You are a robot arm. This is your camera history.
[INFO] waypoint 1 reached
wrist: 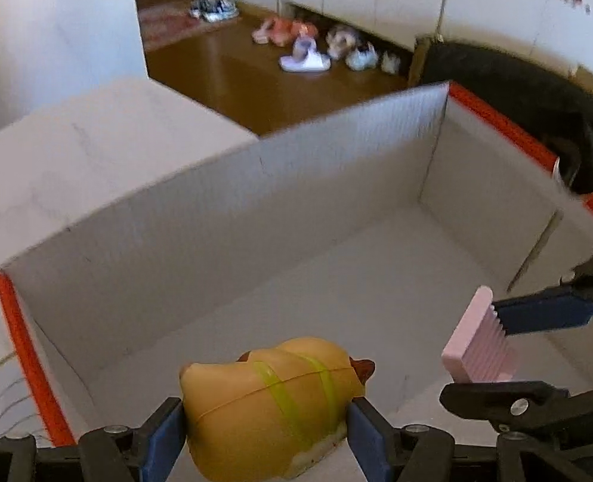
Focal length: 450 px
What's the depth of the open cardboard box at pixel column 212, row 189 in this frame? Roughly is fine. 213 mm
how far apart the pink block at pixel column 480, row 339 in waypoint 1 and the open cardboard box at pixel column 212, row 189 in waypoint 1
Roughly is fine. 140 mm
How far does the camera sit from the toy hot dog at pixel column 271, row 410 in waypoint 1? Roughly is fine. 127 mm
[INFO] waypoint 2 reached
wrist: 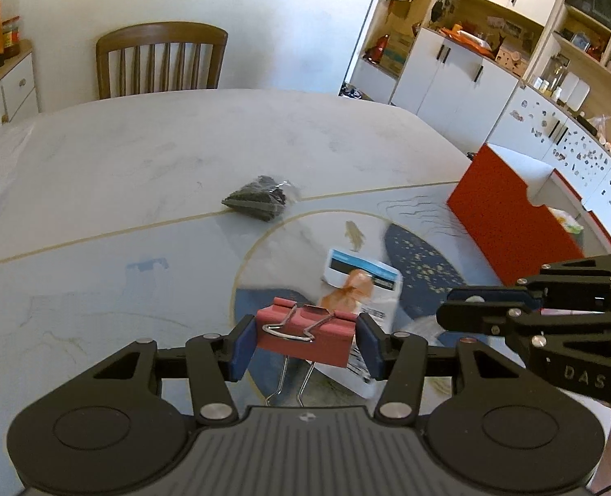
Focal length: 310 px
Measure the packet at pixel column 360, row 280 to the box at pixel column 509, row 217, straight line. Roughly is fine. 218 mm
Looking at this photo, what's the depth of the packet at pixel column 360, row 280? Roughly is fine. 244 mm
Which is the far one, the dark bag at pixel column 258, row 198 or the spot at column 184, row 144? the spot at column 184, row 144
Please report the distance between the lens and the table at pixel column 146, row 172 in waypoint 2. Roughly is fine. 287 mm
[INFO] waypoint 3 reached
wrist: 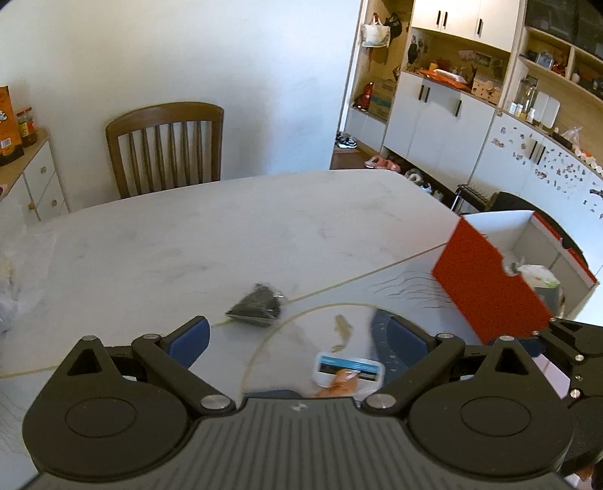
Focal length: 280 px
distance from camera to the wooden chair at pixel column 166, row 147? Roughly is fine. 973 mm
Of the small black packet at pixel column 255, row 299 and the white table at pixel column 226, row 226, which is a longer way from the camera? the white table
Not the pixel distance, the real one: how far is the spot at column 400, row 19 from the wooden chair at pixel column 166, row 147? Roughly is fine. 2775 mm
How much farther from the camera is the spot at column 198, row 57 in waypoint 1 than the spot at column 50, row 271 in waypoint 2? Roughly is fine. 1951 mm
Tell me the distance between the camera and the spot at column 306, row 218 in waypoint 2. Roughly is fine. 300 mm
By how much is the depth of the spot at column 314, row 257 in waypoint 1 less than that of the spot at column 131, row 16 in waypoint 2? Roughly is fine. 353 mm
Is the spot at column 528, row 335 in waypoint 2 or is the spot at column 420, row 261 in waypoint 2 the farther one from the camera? the spot at column 420, row 261 in waypoint 2
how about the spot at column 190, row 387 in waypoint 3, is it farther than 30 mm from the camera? yep
